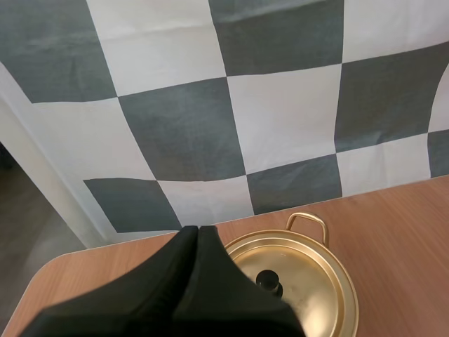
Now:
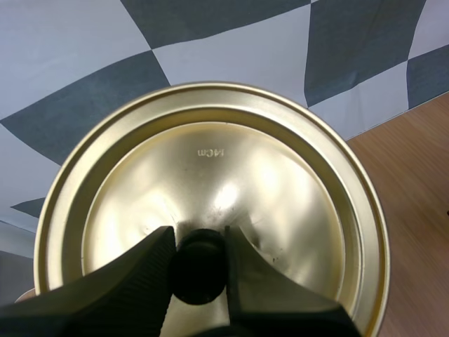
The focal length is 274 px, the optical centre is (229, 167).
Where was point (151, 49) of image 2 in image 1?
[226, 76]
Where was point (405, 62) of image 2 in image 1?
[426, 134]
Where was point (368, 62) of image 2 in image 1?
[391, 125]
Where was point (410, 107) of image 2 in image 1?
[433, 176]
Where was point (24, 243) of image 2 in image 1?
[76, 219]
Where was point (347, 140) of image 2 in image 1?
[370, 193]
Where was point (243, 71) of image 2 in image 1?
[286, 107]
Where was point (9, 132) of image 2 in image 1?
[117, 109]
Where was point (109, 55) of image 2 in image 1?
[197, 74]
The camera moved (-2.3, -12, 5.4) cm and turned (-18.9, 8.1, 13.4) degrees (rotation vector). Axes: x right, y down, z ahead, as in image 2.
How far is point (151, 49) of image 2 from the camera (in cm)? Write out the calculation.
In image 1: (226, 76)
Lens distortion: small
Without the rotation = (226, 76) rotated by (18.9, -8.1, -13.4) degrees = (145, -35)
Disparity in y = -35 - 49 = -84 px
Pixels from centre = -35 - 167 = -202 px
Depth = (focal length × move down - pixels from centre × move ahead) / disparity = (274 × (-12) - (-202) × 5.4) / (-84) = (-3288 - (-1090.8)) / (-84) = -2197.2 / (-84) = 26.2 cm
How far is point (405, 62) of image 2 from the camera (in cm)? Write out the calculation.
In image 1: (426, 134)
Lens distortion: small
Without the rotation = (426, 134) rotated by (18.9, -8.1, -13.4) degrees = (369, -1)
Disparity in y = -1 - 62 = -63 px
Pixels from centre = -1 - 167 = -168 px
Depth = (focal length × move down - pixels from centre × move ahead) / disparity = (274 × (-12) - (-168) × 5.4) / (-63) = (-3288 - (-907.2)) / (-63) = -2380.8 / (-63) = 37.8 cm
